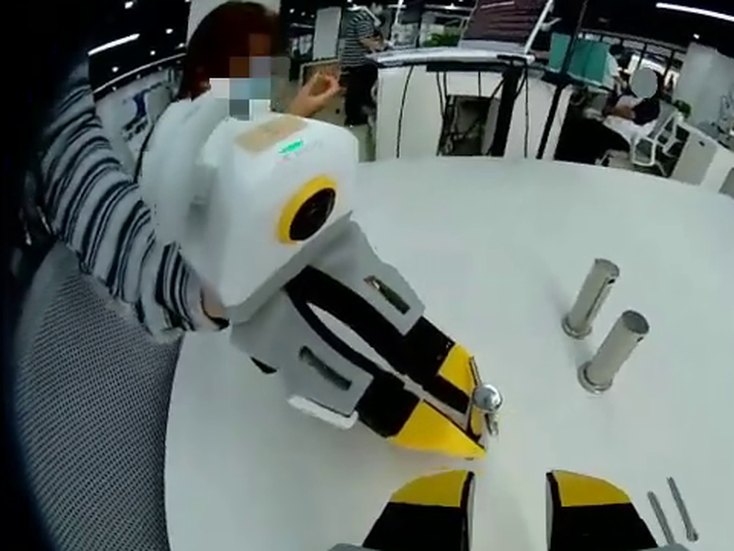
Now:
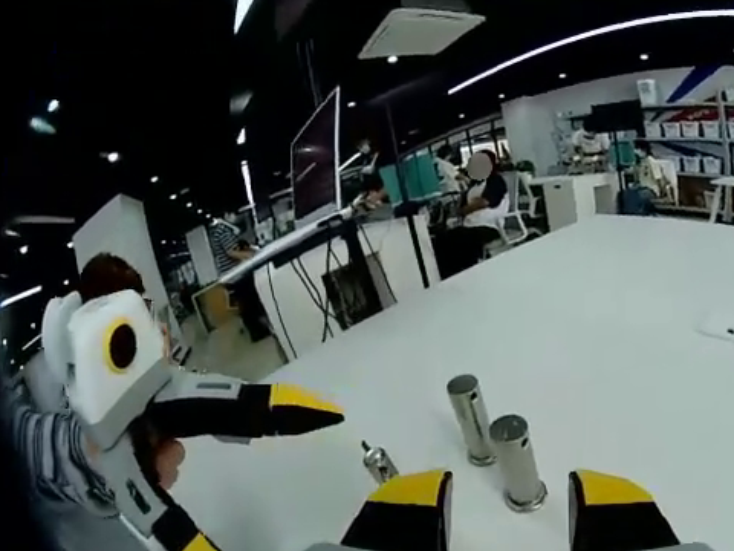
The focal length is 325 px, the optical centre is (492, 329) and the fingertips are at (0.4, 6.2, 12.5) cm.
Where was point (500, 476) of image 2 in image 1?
[590, 354]
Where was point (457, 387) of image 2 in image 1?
[601, 267]
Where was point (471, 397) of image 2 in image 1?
[609, 280]
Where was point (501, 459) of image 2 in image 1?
[606, 342]
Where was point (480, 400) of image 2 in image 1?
[611, 287]
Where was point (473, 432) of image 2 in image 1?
[587, 304]
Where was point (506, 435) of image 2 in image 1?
[634, 327]
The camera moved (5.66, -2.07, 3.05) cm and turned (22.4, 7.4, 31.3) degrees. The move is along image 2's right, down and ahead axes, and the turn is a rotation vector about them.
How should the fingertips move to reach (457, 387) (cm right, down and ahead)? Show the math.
Same point in image 1: (601, 267)
Lens distortion: small
With the camera's turn undone = (601, 267) rotated by (-22.4, -7.4, -31.3) degrees = (543, 355)
Parallax in x = 543 − 457 = 86 px
Pixels from centre = 543 − 492 = 51 px
Depth = (focal length × move right − pixels from centre × move ahead) / parallax = (325 × 5.66 − 51 × 3.05) / 86 = (1839.5 − 155.55) / 86 = 1683.95 / 86 = 19.6 cm
Right of the camera = (x − centre x) × depth / focal length = (457 − 492) × 19.6 / 325 = -2.1 cm
Down from the camera = (y − centre y) × depth / focal length = (387 − 329) × 19.6 / 325 = 3.5 cm
Offset = (right, down, depth) − fingertips = (-2.1, 3.5, 19.6) − (0.4, 6.2, 12.5) = (-2.5, -2.7, 7.1) cm
Would the fingertips close on that exact spot? no
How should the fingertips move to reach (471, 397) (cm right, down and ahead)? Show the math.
Same point in image 1: (609, 280)
Lens distortion: small
With the camera's turn undone = (609, 280) rotated by (-22.4, -7.4, -31.3) degrees = (557, 361)
Parallax in x = 557 − 471 = 86 px
Pixels from centre = 557 − 492 = 65 px
Depth = (focal length × move right − pixels from centre × move ahead) / parallax = (325 × 5.66 − 65 × 3.05) / 86 = (1839.5 − 198.25) / 86 = 1641.25 / 86 = 19.1 cm
Right of the camera = (x − centre x) × depth / focal length = (471 − 492) × 19.1 / 325 = -1.2 cm
Down from the camera = (y − centre y) × depth / focal length = (397 − 329) × 19.1 / 325 = 4.0 cm
Offset = (right, down, depth) − fingertips = (-1.2, 4.0, 19.1) − (0.4, 6.2, 12.5) = (-1.6, -2.2, 6.6) cm
Would the fingertips close on that exact spot? no
